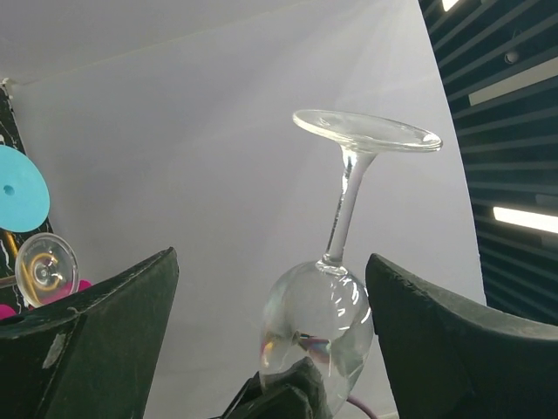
What depth would a depth sensor at the camera report for the spot at (540, 182)?
[1] 2.21 m
[2] 1.40 m
[3] 0.57 m
[4] 0.89 m
1
Between the spot at (412, 304) and the spot at (286, 75), how far is it?
[1] 0.12 m
[2] 0.22 m
[3] 0.75 m
[4] 0.41 m
3
I'd like the distance from the camera to the spot at (286, 75).
[1] 0.39 m
[2] 0.77 m
2
From this vantage point, how far off is the spot at (542, 205)?
[1] 2.24 m
[2] 6.12 m
[3] 10.11 m
[4] 3.70 m
1
How long would a straight line from the spot at (540, 182) to the spot at (542, 205) be?
[1] 0.27 m
[2] 0.16 m
[3] 0.45 m
2
does the spot at (317, 37) exceed 0.6 m in distance from the camera
[1] No
[2] Yes
2
